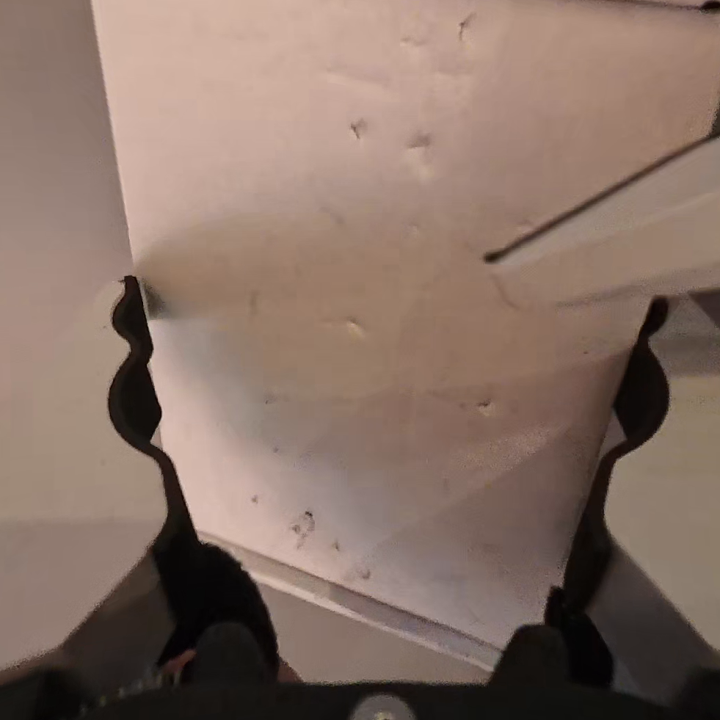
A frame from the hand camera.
Seen from the camera, the white cardboard mailer box at [392, 152] lies at a depth of 0.092 metres.
The range offset of the spot at pixel [211, 348] beyond the spot at pixel [368, 37] is 0.047 metres.
Relative to the camera, the spot at pixel [111, 365] sits at a depth of 0.099 metres.
Between the spot at pixel [339, 53] and the spot at pixel [46, 270], the object deeper in the scene is the spot at pixel [46, 270].
The depth of the spot at pixel [584, 136] is 0.080 metres.
The camera sees the spot at pixel [64, 558] at a depth of 0.071 metres.
